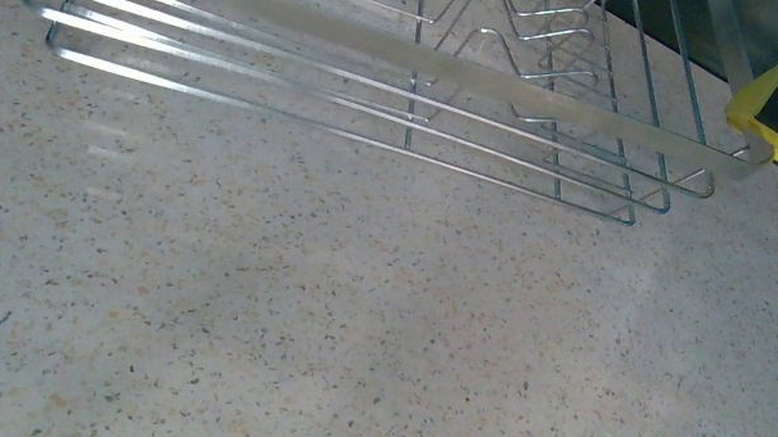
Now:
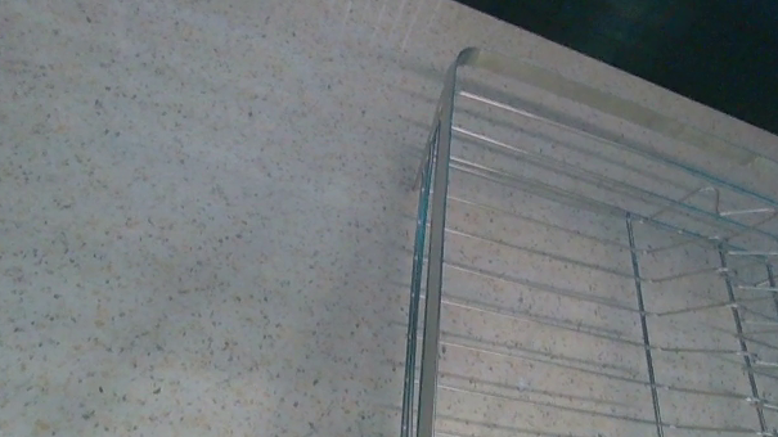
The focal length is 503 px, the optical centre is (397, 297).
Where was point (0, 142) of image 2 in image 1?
[70, 67]
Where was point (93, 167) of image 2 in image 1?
[165, 111]
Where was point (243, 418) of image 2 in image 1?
[288, 430]
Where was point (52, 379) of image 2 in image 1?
[78, 347]
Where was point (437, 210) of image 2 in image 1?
moved
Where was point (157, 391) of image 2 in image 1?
[195, 381]
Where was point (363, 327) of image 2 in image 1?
[438, 343]
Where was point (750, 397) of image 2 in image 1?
out of view
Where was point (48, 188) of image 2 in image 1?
[112, 126]
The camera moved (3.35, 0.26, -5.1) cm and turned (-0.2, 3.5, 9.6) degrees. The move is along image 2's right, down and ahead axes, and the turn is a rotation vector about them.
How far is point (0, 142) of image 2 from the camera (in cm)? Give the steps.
Match in image 1: (70, 67)
Lens distortion: small
Corrected for the turn = (70, 67) rotated by (0.2, -3.5, -9.6) degrees = (-12, 117)
Shift in y = 117 − 142 = -25 px
Pixels from centre = 117 − 297 = -180 px
Depth = (focal length × move down − pixels from centre × move ahead) / shift = (503 × 0.26 − (-180) × (-5.1)) / (-25) = (130.78 − 918) / (-25) = -787.22 / (-25) = 31.5 cm
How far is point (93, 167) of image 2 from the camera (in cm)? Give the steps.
Match in image 1: (165, 111)
Lens distortion: small
Corrected for the turn = (165, 111) rotated by (0.2, -3.5, -9.6) degrees = (97, 148)
Shift in y = 148 − 167 = -19 px
Pixels from centre = 148 − 297 = -149 px
Depth = (focal length × move down − pixels from centre × move ahead) / shift = (503 × 0.26 − (-149) × (-5.1)) / (-19) = (130.78 − 759.9) / (-19) = -629.12 / (-19) = 33.1 cm
